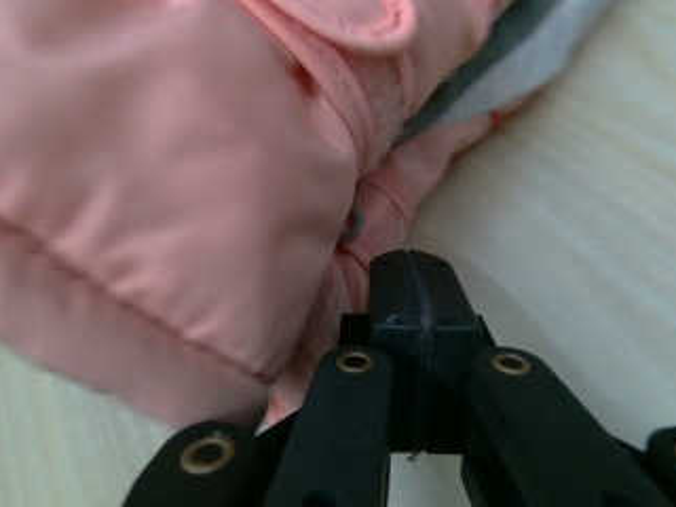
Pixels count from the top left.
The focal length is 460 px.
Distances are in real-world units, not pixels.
Could you work out the distance between pixel [651, 298] and pixel [476, 94]? ~2.9 in
how far away is pixel [556, 410] from the camera in this shot ~2.3 in
Report the point-to-point distance between pixel [556, 410] and pixel [108, 174]. ~2.8 in
Pixel [155, 66] — depth? ~3.5 in
How far is pixel [643, 315] from me, looking through this camera? ~4.3 in
Guess how far pixel [584, 212] is from the lens. ~4.9 in
What distance separates pixel [476, 94] from the camera? ~5.3 in
Range to pixel [651, 298]? ~4.4 in
